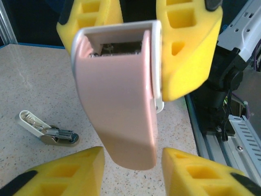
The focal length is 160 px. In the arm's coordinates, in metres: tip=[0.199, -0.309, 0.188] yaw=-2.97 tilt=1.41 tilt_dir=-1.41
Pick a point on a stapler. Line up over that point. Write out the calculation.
Stapler: at (118, 102)
Going straight down, the gripper lands at: (132, 156)
Offset right in the image ≈ -0.008 m
Offset up in the image ≈ -0.010 m (measured parallel to the ground, though from here the point appears above the landing spot)
Image right, in the arm's axes = (cos(yaw), sin(yaw)) = (cos(-2.97), sin(-2.97)) = (-0.985, -0.171)
Image up, in the arm's axes = (-sin(yaw), cos(yaw)) = (0.171, -0.985)
Move = offset right · image right + offset up · image up = -0.008 · (-0.985, -0.171) + (-0.010) · (0.171, -0.985) = (0.006, 0.011) m
Target = tip + move = (0.199, -0.309) + (0.006, 0.011) = (0.205, -0.298) m
Distance to move = √(0.006² + 0.011²) = 0.013 m
Lined up before the move (within 0.02 m)? 0.013 < 0.02, so yes
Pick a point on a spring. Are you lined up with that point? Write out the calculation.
Spring: at (47, 130)
Going straight down, the gripper lands at: (132, 156)
Offset right in the image ≈ -0.152 m
Offset up in the image ≈ 0.141 m
Image right, in the arm's axes = (cos(yaw), sin(yaw)) = (cos(-2.97), sin(-2.97)) = (-0.985, -0.171)
Image up, in the arm's axes = (-sin(yaw), cos(yaw)) = (0.171, -0.985)
Move = offset right · image right + offset up · image up = -0.152 · (-0.985, -0.171) + 0.141 · (0.171, -0.985) = (0.174, -0.113) m
Target = tip + move = (0.199, -0.309) + (0.174, -0.113) = (0.373, -0.422) m
Distance to move = √(0.174² + (-0.113)²) = 0.207 m
Lined up (within 0.02 m)? 0.207 ≥ 0.02, so no
